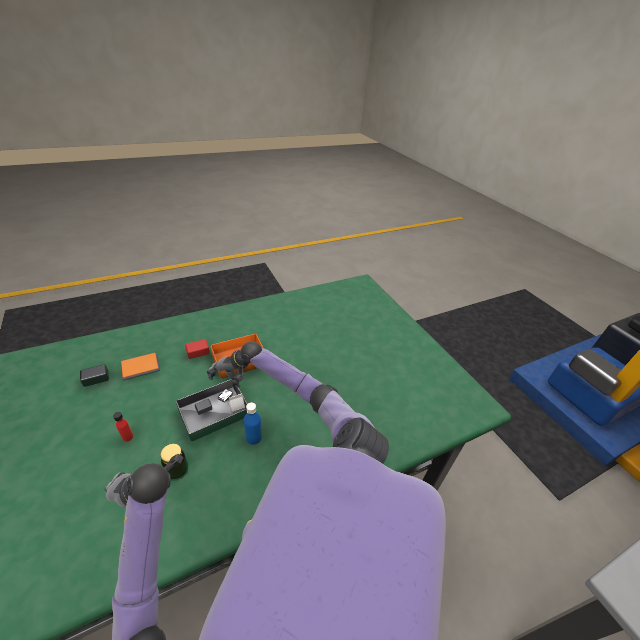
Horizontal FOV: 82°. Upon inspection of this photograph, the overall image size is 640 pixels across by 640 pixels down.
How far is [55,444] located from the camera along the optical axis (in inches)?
47.67

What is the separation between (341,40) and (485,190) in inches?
166.15

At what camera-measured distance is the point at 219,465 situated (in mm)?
1193

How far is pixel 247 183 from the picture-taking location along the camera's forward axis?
5.468m

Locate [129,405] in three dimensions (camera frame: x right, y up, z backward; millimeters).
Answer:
(-704, -316, -1346)

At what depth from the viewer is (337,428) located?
0.881 m

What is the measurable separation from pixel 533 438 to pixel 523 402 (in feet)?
0.962

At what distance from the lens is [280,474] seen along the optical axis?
0.722 meters

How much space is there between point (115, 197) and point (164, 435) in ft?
14.984

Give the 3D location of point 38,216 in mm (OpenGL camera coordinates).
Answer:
(-3261, 1199, -4223)

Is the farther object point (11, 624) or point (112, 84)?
point (112, 84)

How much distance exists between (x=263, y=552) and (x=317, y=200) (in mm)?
4991

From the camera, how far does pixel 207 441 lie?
125.6 centimetres

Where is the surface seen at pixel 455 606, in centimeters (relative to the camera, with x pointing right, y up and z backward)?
(61.1, -129.2, -164.4)

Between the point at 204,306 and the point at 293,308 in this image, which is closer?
the point at 293,308

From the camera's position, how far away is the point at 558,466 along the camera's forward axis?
7.220 ft

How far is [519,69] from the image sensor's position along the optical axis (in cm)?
481.5

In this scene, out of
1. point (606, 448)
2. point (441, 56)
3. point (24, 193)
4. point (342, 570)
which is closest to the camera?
point (342, 570)

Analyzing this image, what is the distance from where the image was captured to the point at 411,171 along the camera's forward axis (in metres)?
6.443

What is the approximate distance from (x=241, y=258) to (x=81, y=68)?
475.3 cm

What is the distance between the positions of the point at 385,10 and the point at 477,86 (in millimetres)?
2843

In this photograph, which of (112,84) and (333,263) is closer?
(333,263)

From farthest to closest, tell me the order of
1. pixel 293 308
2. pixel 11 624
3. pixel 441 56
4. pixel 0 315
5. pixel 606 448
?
pixel 441 56 > pixel 0 315 > pixel 606 448 > pixel 293 308 > pixel 11 624
